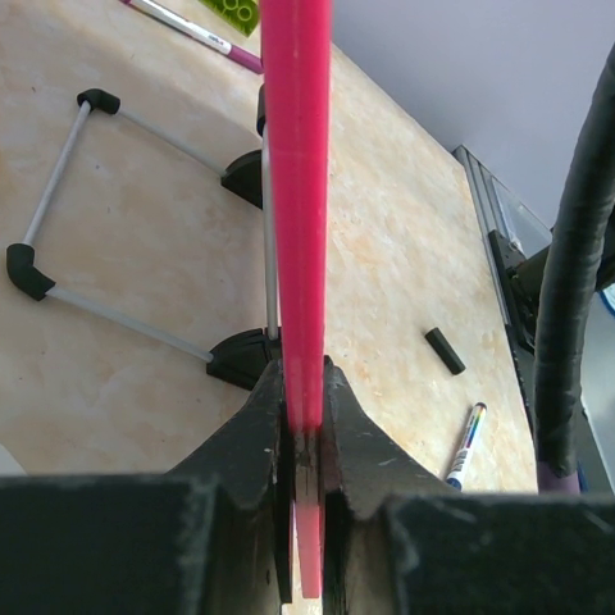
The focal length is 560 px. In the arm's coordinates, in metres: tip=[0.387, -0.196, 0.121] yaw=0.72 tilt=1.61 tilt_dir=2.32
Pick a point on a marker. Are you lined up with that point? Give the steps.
Marker: pixel (241, 57)
Where the gripper would land if it went straight down: (135, 512)
Offset right in the picture: about 0.003 m
Offset up in the picture: about 0.408 m
Picture right, in the arm's axes = (cos(yaw), sin(yaw)) = (cos(0.72), sin(0.72)) = (0.752, 0.659)
Picture up, in the arm's axes = (-sin(yaw), cos(yaw)) = (-0.659, 0.752)
Move = offset right * picture right + offset up * picture up = 0.003 * (0.752, 0.659) + 0.408 * (-0.659, 0.752) = (-0.267, 0.309) m
Goal = tip + move = (0.387, -0.196) + (-0.267, 0.309) = (0.120, 0.113) m
Length of the move = sqrt((-0.267)^2 + 0.309^2) = 0.408 m
Lined up (within 0.02 m)? 0.408 >= 0.02, so no
